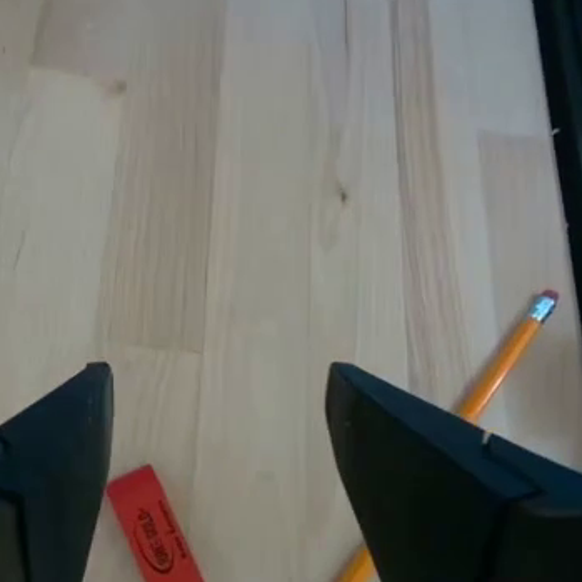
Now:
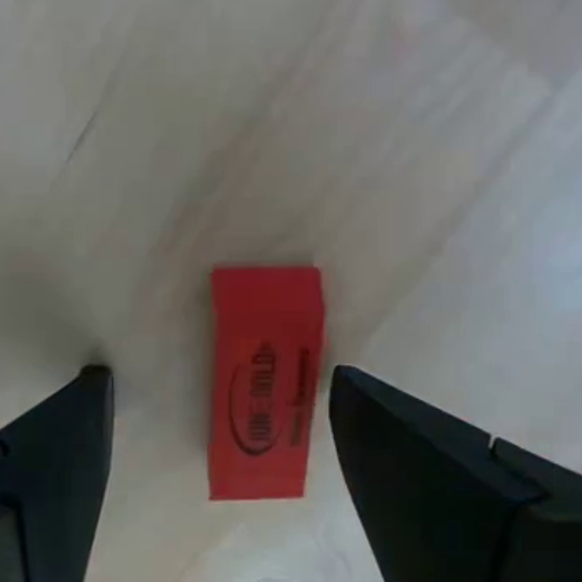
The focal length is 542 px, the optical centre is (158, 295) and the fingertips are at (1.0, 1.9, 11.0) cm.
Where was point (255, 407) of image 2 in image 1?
[153, 543]
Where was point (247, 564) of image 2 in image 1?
out of view
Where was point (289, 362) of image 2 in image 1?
[157, 512]
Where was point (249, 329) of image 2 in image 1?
[129, 503]
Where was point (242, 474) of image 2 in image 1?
out of view
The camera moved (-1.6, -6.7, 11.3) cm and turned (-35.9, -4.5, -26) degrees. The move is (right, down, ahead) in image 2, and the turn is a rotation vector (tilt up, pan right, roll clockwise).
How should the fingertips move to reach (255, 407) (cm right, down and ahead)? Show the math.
Match in image 1: (153, 543)
Lens distortion: small
Without the rotation = (153, 543) rotated by (35.9, 4.5, 26) degrees = (169, 182)
Disparity in y = 182 - 407 = -225 px
Pixels from centre = 182 - 295 = -113 px
Depth = (focal length * move down - pixels from centre * move ahead) / disparity = (542 * (-6.7) - (-113) * 11.3) / (-225) = (-3631.4 - (-1276.9)) / (-225) = -2354.5 / (-225) = 10.5 cm
Right of the camera = (x - centre x) * depth / focal length = (255 - 158) * 10.5 / 542 = 1.9 cm
Down from the camera = (y - centre y) * depth / focal length = (407 - 295) * 10.5 / 542 = 2.2 cm
From the fingertips = (right, down, depth) - fingertips = (1.9, 2.2, 10.5) - (1.0, 1.9, 11.0) = (0.9, 0.3, -0.5) cm
Would the fingertips close on that exact spot? yes
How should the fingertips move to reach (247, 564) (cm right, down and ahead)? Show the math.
Match in image 1: out of view, so can't triangulate
Depth ≈ 13.1 cm
Right of the camera = (x - centre x) * depth / focal length = (247 - 158) * 13.1 / 542 = 2.2 cm
Down from the camera = (y - centre y) * depth / focal length = (564 - 295) * 13.1 / 542 = 6.5 cm
From the fingertips = (right, down, depth) - fingertips = (2.2, 6.5, 13.1) - (1.0, 1.9, 11.0) = (1.2, 4.6, 2.1) cm
Would the fingertips close on that exact spot? no
